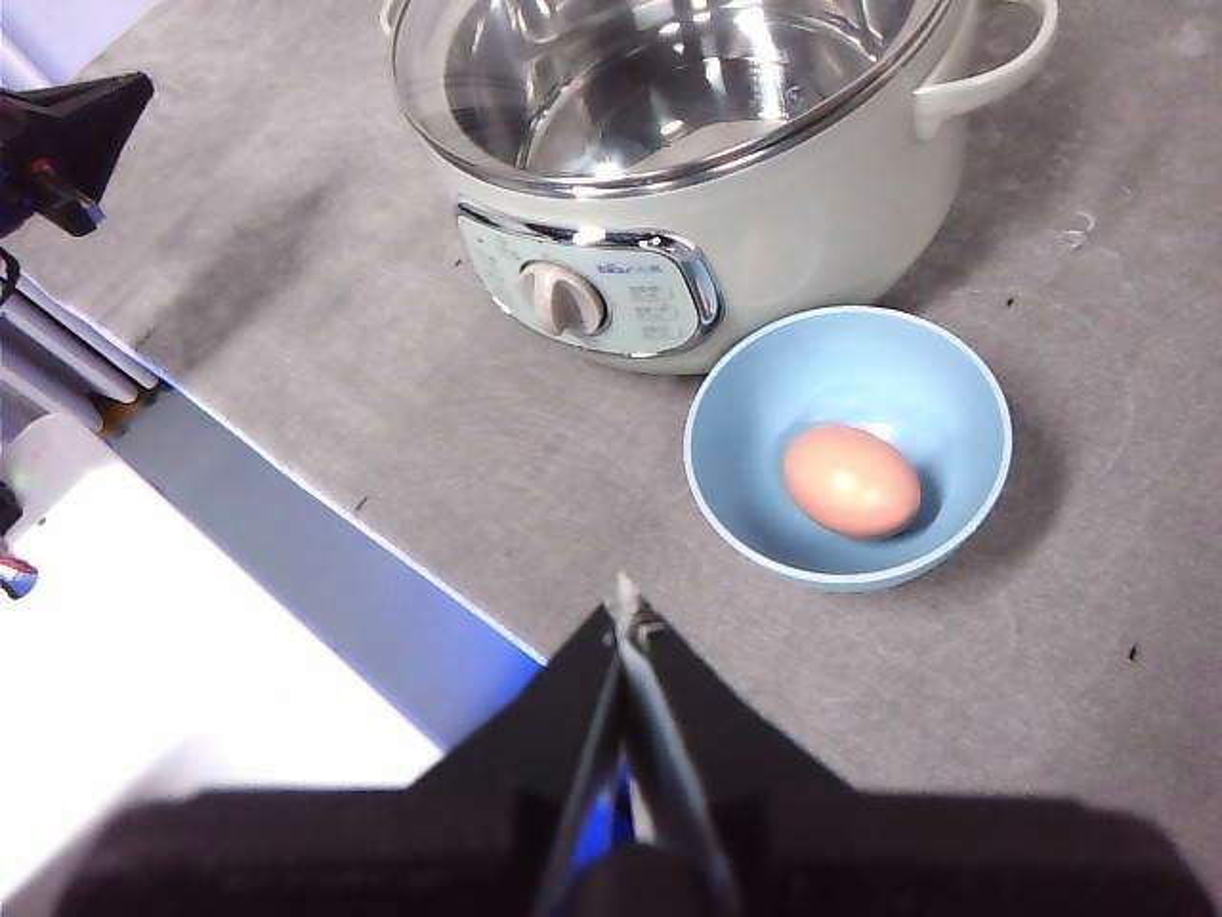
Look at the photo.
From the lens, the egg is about 33.8 cm away.
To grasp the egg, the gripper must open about 5.6 cm.
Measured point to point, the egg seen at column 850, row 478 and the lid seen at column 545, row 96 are 25.8 cm apart.
